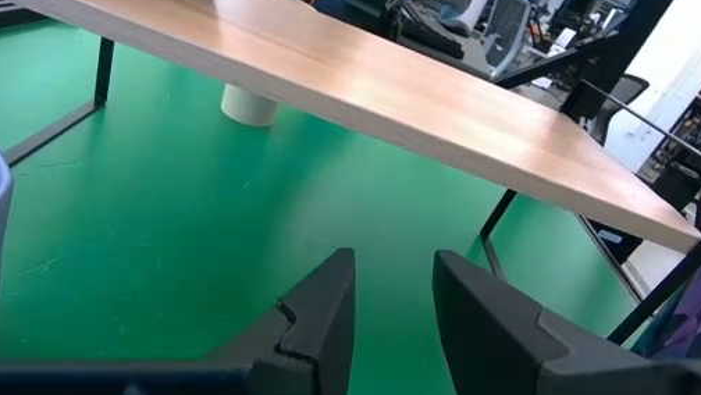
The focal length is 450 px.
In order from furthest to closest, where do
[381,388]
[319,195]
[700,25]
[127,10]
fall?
[700,25], [319,195], [381,388], [127,10]

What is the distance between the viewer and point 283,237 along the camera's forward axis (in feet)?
1.27

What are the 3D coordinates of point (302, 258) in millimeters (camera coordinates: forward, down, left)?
(374, 50, 40)

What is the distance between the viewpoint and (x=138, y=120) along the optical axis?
1.472ft

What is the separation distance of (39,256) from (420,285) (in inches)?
11.42

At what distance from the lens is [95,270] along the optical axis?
28.8 cm

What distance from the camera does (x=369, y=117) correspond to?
0.747 feet

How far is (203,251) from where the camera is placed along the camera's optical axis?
13.29 inches

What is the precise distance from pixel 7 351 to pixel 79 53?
413 millimetres

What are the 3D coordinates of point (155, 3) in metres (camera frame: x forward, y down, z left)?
(0.247, -0.108, 0.108)

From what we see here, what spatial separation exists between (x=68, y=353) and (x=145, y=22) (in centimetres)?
17.3

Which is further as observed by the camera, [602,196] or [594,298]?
[594,298]

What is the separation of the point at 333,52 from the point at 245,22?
0.06m

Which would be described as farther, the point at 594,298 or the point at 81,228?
the point at 594,298

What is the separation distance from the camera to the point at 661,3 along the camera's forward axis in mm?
611

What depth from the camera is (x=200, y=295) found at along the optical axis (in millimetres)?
303

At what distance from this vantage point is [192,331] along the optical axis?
0.910 feet

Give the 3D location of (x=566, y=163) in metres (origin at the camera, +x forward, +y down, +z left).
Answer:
(0.295, -0.023, -0.143)

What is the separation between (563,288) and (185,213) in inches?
15.33

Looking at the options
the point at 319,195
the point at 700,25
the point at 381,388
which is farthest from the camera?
the point at 700,25

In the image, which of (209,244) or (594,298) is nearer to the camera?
(209,244)

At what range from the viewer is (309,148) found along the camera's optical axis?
1.763 ft

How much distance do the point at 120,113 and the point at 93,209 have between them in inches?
6.07
